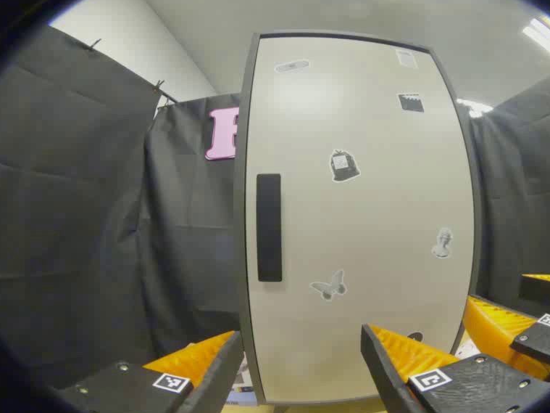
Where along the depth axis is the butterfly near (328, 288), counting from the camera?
I'd estimate 30.5 cm.
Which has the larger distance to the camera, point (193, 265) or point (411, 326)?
Point (193, 265) is more distant.
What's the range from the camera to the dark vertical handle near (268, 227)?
I'd estimate 31.4 cm.
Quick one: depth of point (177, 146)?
That's 110.4 cm.
